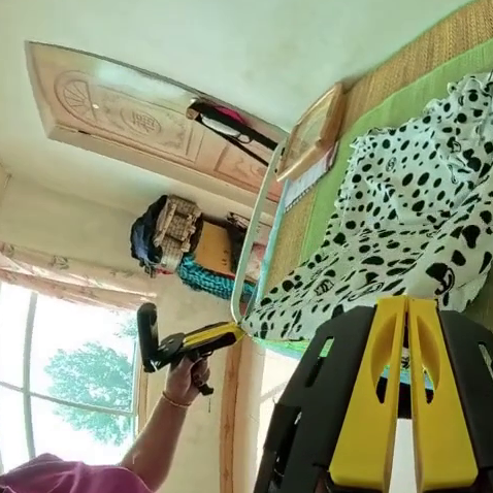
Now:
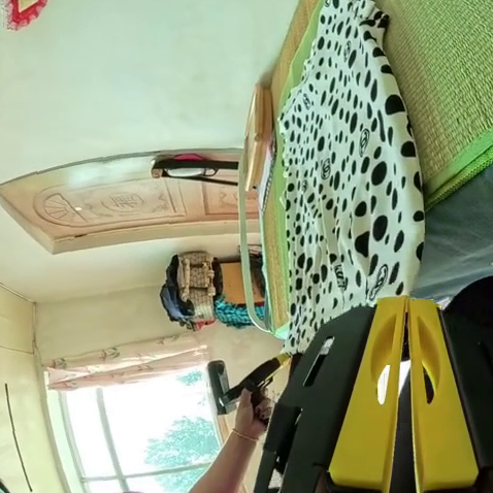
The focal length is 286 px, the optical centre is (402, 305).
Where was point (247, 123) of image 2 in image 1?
[305, 112]
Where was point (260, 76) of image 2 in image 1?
[344, 77]
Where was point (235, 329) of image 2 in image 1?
[190, 289]
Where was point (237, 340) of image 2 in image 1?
[188, 301]
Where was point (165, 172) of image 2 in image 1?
[200, 117]
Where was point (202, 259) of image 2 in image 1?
[189, 210]
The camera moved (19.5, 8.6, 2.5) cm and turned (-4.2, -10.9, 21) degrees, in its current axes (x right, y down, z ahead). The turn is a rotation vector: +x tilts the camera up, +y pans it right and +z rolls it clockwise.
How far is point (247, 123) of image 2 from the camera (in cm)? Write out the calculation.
Same point in image 1: (305, 112)
Lens distortion: too large to triangulate
Estimated depth ≈ 101.8 cm
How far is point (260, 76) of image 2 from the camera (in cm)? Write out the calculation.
Same point in image 1: (344, 77)
Lens distortion: too large to triangulate
Estimated depth ≈ 81.2 cm
